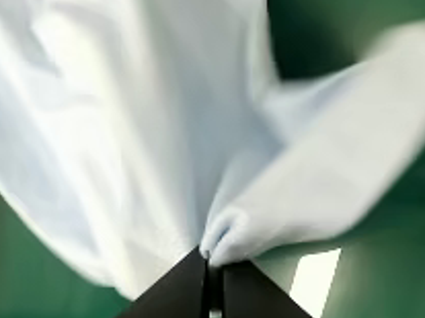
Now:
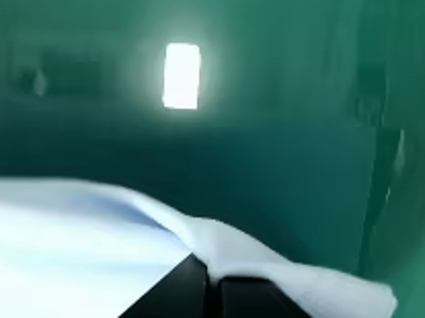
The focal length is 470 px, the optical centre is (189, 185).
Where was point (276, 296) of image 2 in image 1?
on the gripper
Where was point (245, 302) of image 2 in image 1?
on the gripper
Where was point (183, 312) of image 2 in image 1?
on the gripper
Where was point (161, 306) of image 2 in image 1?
on the gripper
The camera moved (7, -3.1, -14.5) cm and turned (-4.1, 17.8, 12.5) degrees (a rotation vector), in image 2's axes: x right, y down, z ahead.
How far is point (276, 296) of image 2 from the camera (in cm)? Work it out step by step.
Same point in image 1: it moves with the camera, so can't triangulate
Depth by eye: about 12.3 cm
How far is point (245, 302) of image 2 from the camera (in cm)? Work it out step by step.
Same point in image 1: it moves with the camera, so can't triangulate
Depth by eye: about 12.1 cm
